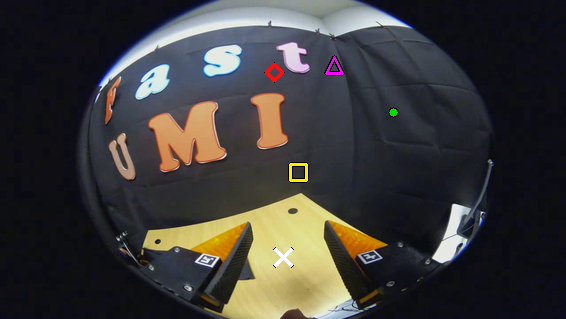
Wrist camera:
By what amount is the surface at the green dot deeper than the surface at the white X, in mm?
About 168 millimeters.
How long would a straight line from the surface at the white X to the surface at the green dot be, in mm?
About 1006 millimeters.
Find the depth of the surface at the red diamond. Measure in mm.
About 618 millimeters.
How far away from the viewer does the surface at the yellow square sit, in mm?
About 869 millimeters.
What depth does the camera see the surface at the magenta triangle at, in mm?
About 701 millimeters.
